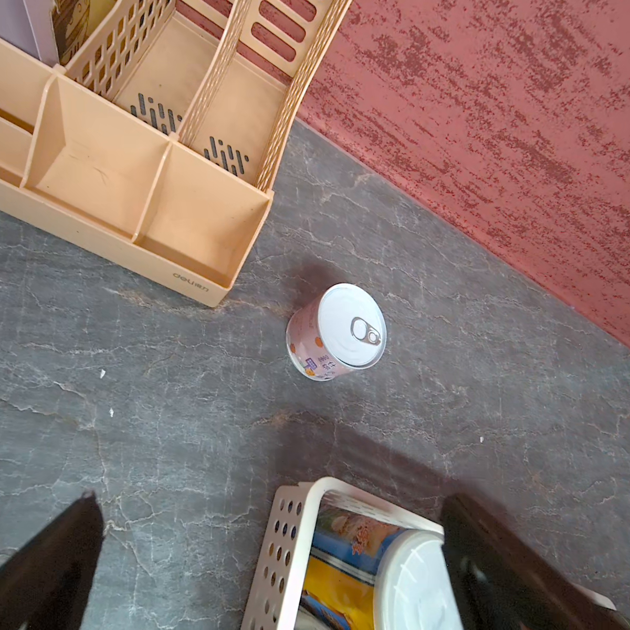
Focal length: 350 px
From the white-lidded tin @ (336, 331), how far is the tan slotted file organizer @ (126, 149)? Answer in a sentence.
The distance is about 21.7 centimetres.
real length of the white-lidded tin? Tell me briefly.
Best guess, 9.5 centimetres.
